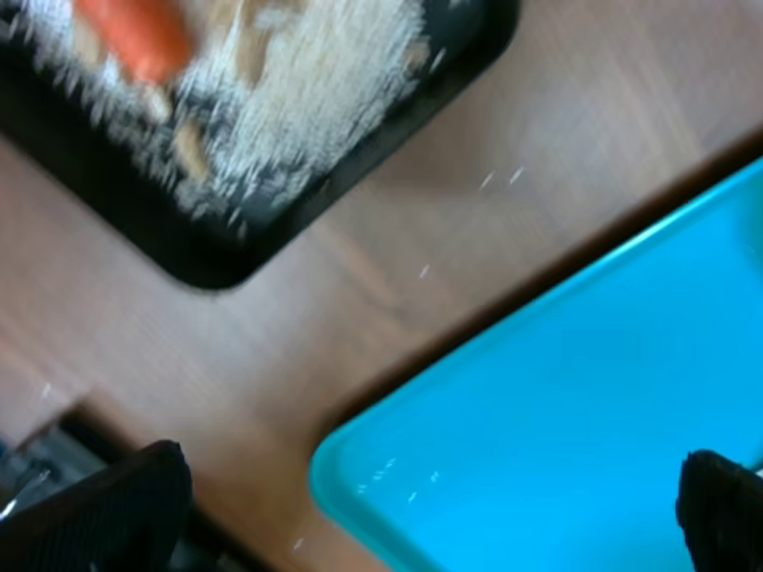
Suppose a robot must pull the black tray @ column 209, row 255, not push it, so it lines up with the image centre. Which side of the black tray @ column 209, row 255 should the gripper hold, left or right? Right.
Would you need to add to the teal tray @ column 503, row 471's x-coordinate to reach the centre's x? No.
